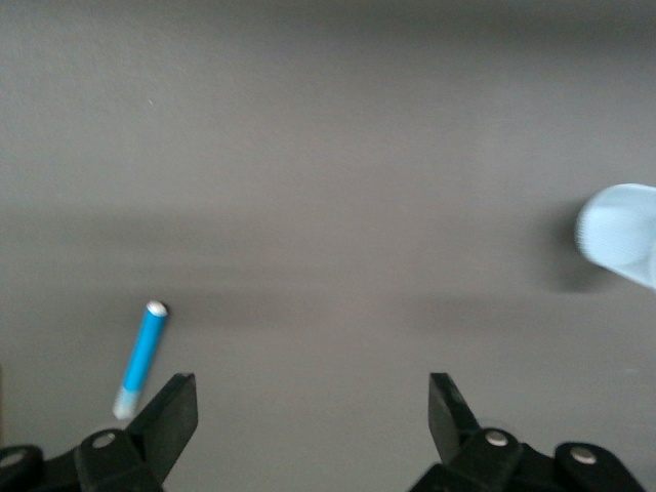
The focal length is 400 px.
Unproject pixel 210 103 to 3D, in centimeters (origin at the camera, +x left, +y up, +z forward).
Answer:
(10.2, 12.3, 33.5)

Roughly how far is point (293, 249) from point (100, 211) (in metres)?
0.18

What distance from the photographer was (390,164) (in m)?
0.35

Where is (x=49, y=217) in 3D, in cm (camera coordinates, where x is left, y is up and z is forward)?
(25.4, 2.7, 35.5)

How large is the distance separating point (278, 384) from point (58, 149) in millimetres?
297

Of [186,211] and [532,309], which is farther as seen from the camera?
[532,309]

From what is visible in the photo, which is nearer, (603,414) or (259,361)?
(259,361)

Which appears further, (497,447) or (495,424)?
(495,424)

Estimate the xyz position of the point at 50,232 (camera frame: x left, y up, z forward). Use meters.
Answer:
(0.255, 0.014, 0.358)

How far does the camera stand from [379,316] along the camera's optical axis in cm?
38.9

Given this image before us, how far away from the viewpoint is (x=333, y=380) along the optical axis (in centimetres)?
40.6

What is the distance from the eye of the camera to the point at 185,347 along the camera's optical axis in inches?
15.42

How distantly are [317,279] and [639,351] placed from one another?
1.131 feet

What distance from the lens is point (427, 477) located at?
8.4 centimetres

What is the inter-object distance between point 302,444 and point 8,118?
41.3 cm

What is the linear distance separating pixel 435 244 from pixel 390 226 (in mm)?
47

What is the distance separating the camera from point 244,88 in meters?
0.33

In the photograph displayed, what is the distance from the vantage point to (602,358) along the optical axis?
0.41m

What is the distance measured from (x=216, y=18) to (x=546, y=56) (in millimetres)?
278

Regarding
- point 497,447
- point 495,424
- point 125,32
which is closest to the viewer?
point 497,447

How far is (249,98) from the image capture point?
1.099ft

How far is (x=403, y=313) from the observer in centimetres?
38.9

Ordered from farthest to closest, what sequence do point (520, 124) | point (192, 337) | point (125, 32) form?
point (192, 337) > point (520, 124) > point (125, 32)
